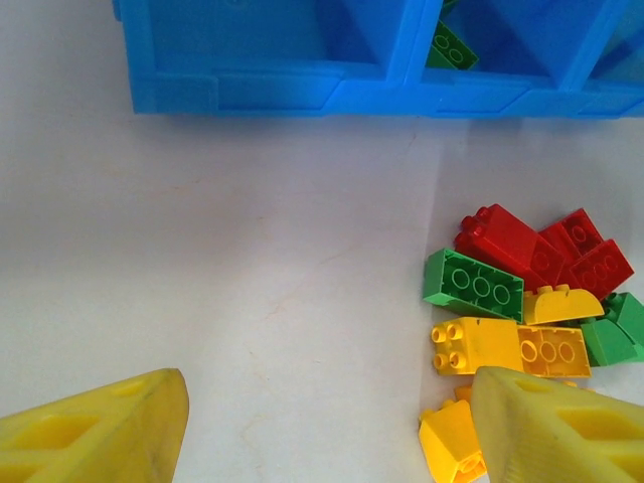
If this photo were printed on thin paper and held up to a light, would the green rectangular plastic brick located at (464, 286) look to the left or right of the green lego located at (609, 346) when seen from the back? Return JSON.

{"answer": "right"}

Suppose the robot picks up the green lego located at (609, 346), then the green rectangular plastic brick located at (464, 286). Which way does its hand move between the picks, right or left? Return JSON.

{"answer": "left"}

